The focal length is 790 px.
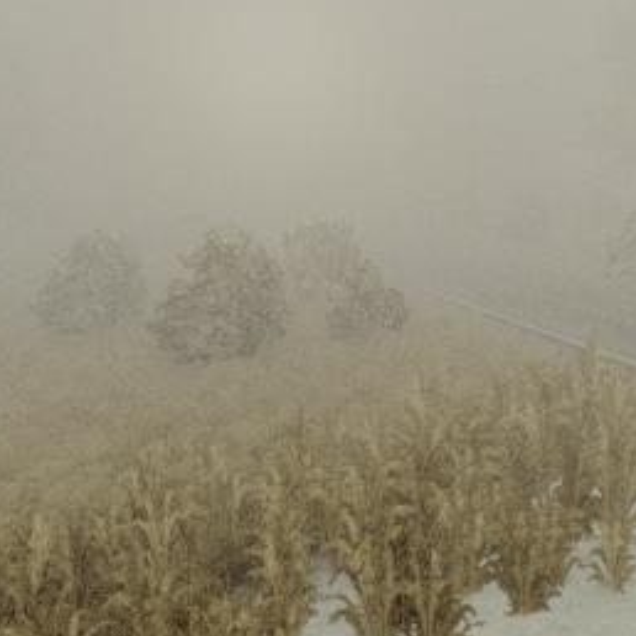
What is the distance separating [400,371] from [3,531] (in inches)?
465

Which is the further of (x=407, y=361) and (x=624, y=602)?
(x=407, y=361)

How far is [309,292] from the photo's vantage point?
33503mm

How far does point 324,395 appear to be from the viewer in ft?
62.7

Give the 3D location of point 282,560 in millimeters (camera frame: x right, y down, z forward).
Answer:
(-325, 2774, 9608)

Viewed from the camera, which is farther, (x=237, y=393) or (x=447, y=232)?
(x=447, y=232)

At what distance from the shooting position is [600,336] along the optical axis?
21.5 m

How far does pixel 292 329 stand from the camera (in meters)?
27.9

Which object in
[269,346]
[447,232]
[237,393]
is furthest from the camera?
[447,232]

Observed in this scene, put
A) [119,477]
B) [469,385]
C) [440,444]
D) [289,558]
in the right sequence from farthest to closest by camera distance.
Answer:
[469,385], [119,477], [440,444], [289,558]

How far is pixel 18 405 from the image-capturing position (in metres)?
20.0

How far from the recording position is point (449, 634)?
27.9 feet

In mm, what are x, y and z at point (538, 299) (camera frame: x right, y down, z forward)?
(8217, -701, 28164)

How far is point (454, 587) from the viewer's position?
29.3 ft

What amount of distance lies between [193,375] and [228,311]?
101 inches

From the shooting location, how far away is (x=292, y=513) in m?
9.65

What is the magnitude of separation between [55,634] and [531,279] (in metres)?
28.1

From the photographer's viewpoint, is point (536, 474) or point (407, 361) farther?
point (407, 361)

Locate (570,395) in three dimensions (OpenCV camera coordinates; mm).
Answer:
(4525, 1364, 13603)

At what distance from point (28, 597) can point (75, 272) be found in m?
22.8

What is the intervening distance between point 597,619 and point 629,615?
436 mm
